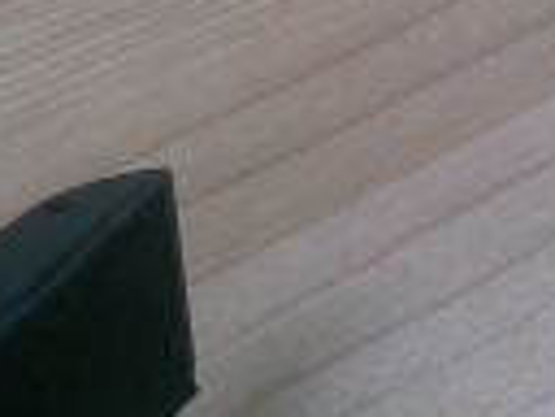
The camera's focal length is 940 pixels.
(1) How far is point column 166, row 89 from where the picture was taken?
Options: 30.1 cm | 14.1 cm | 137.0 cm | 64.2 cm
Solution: 14.1 cm
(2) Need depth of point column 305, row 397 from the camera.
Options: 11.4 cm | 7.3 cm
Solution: 11.4 cm
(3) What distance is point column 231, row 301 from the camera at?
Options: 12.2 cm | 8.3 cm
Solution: 12.2 cm
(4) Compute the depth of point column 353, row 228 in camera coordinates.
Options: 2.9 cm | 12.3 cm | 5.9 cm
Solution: 12.3 cm
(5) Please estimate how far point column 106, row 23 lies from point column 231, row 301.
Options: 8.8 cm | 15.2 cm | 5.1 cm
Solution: 5.1 cm
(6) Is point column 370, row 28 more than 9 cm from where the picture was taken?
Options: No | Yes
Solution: Yes
